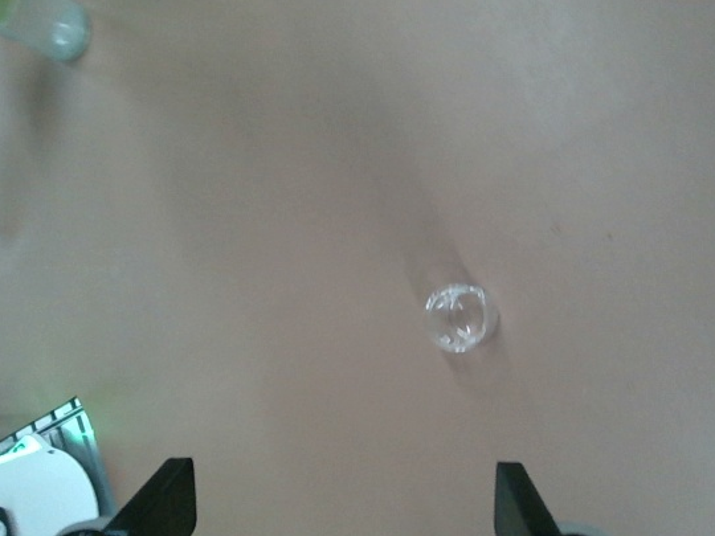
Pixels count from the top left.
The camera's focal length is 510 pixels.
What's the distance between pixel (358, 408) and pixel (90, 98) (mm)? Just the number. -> 483
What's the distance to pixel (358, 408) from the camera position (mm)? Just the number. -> 462
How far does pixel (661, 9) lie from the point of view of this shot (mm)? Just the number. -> 372
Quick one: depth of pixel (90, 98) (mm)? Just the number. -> 625
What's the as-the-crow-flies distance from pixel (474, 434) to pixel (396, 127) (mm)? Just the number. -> 274
